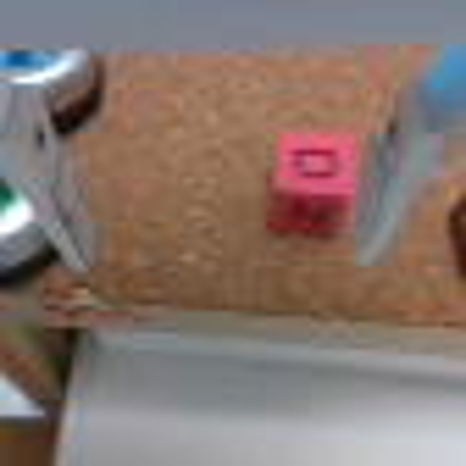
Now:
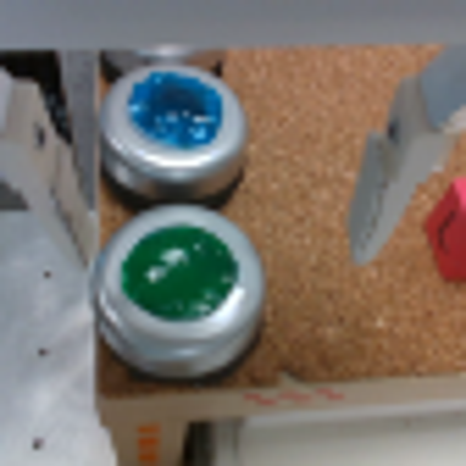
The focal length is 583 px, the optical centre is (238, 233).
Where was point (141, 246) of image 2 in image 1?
out of view
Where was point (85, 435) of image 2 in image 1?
hidden
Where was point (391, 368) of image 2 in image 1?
[182, 298]
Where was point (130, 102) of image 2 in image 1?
out of view
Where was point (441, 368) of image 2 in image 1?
[232, 306]
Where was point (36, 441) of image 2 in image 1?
out of view
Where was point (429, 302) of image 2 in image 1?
[245, 245]
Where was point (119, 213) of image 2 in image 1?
out of view
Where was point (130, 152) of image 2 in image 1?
out of view
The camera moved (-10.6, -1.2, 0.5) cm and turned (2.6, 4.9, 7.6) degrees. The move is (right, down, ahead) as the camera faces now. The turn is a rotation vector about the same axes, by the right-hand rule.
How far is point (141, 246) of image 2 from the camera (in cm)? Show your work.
Match in image 1: out of view, so can't triangulate
Depth ≈ 22.3 cm
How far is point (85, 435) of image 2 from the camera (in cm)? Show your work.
Match in image 1: hidden, so can't triangulate
Depth ≈ 62.0 cm
